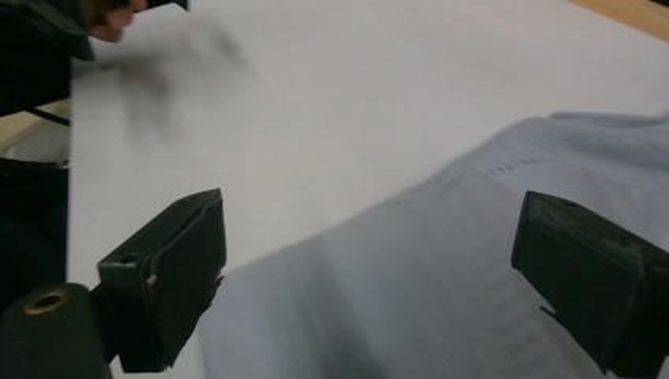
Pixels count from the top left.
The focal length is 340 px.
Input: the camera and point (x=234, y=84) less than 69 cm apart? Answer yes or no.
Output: Yes.
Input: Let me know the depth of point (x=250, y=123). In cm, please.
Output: Approximately 29.5 cm.
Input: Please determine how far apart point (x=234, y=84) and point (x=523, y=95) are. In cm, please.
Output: Approximately 25.9 cm.
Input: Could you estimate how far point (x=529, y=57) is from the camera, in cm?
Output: Approximately 30.9 cm.
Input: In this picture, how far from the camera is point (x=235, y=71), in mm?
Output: Approximately 345 mm.
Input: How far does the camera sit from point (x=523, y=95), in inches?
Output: Approximately 11.0 in.
